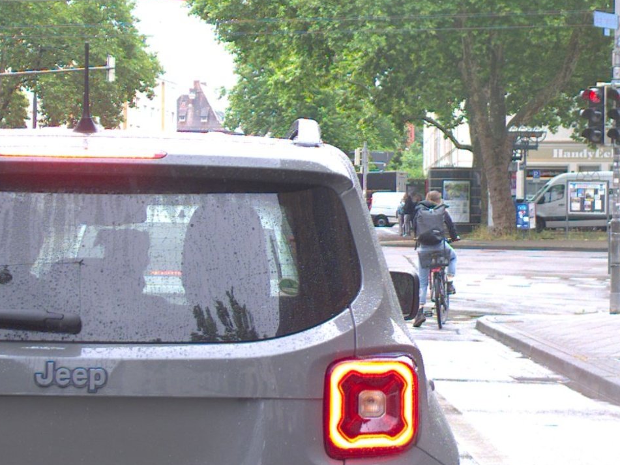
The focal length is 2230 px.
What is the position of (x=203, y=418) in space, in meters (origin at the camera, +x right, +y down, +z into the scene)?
(-0.23, 0.40, 4.81)

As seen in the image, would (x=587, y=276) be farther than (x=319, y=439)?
Yes

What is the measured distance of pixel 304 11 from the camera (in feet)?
259

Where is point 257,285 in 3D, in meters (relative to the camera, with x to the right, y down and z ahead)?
(-0.12, 0.12, 4.88)

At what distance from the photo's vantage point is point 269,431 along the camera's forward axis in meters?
4.80

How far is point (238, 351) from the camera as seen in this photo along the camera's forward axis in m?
4.86

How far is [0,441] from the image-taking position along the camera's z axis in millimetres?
4818

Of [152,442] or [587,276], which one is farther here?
[587,276]

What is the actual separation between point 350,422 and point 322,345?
0.19m

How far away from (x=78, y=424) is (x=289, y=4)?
7058 cm

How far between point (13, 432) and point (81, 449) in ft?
0.49

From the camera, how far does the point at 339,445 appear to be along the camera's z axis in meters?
4.88

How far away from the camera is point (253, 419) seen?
15.7 ft

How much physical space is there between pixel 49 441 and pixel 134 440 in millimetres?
185

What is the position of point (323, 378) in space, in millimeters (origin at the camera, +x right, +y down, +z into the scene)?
(30, 316, 4876)

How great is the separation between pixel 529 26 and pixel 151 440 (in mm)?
70617

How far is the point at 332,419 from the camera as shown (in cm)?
467

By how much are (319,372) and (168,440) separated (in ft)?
1.17

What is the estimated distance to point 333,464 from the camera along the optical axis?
16.3 ft

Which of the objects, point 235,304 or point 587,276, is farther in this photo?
point 587,276

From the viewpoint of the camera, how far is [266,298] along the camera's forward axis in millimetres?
4939
